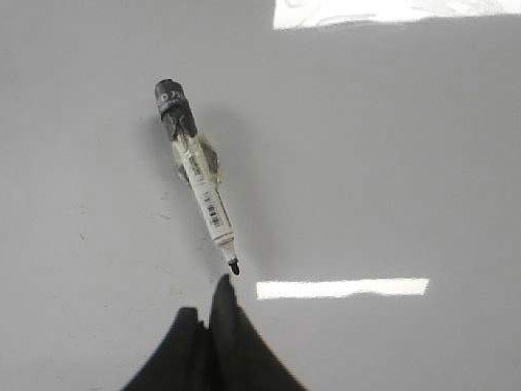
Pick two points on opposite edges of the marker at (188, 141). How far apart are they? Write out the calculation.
True span ≈ 12.2 cm
Edges: (163, 80), (234, 251)
Span in the image = √((234 − 163)² + (251 − 80)²) = 185 px
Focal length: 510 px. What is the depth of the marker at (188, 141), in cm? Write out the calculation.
Distance from the camera = focal length × true span / span in the image = 510 × 12.2 / 185 = 33.6 cm
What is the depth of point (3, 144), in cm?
36.5
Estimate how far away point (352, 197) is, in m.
0.349
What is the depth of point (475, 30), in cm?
36.7
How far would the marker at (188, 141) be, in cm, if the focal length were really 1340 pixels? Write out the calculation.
Distance from the camera = focal length × true span / span in the image = 1340 × 12.2 / 185 = 88.4 cm
